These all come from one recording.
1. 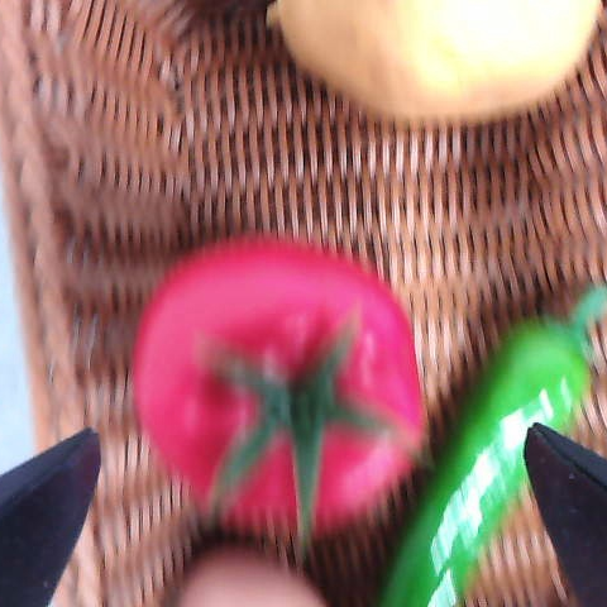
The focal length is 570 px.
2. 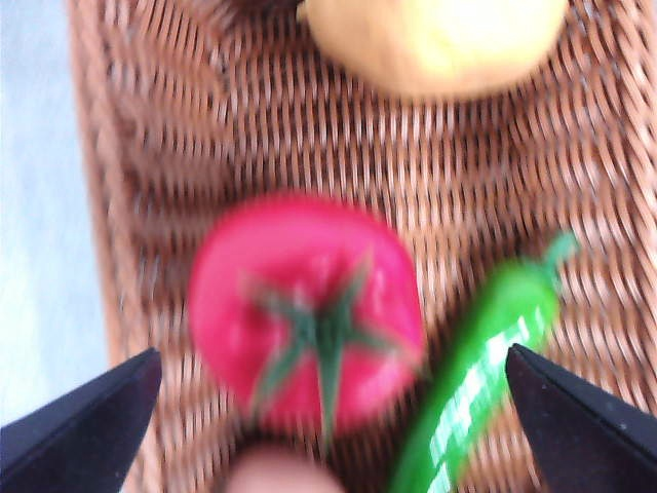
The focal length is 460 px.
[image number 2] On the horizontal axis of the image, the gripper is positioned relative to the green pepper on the left.
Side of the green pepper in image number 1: right.
